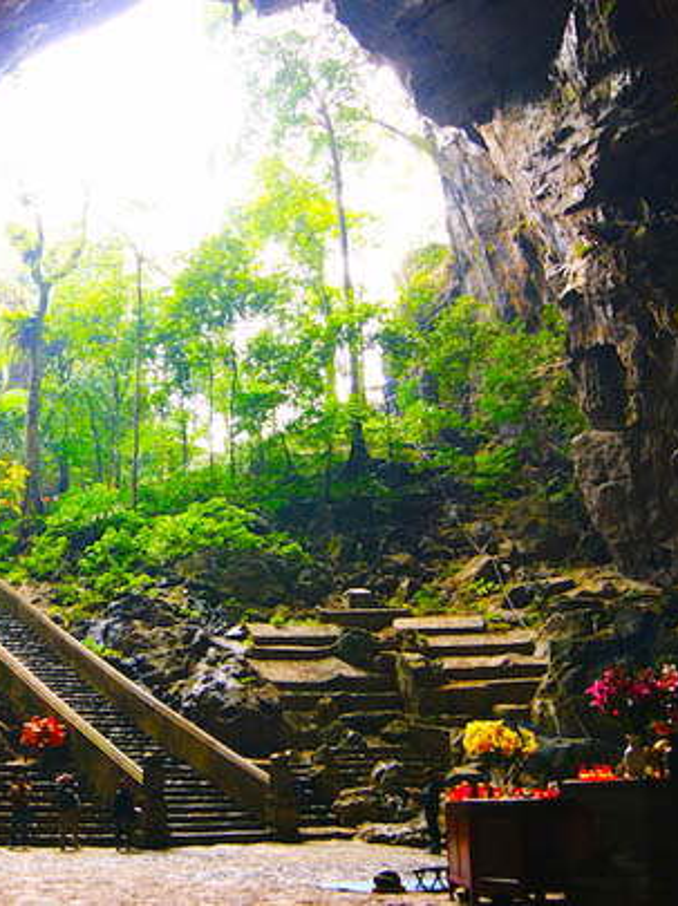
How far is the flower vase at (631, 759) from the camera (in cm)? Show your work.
Opposite edges: (637, 735), (629, 779)
True size ≈ 35.2 cm
Apparent size = √((637 − 629)² + (779 − 735)²) = 45 px
Focal length ≈ 870 px
Depth = focal length × true size ÷ apparent size = 870 × 35.2 ÷ 45 = 680.5 cm
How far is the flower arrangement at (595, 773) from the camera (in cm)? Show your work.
Opposite edges: (576, 777), (618, 773)
True size ≈ 33.5 cm
Apparent size = √((618 − 576)² + (777 − 773)²) = 42 px
Depth = focal length × true size ÷ apparent size = 870 × 33.5 ÷ 42 = 693.9 cm
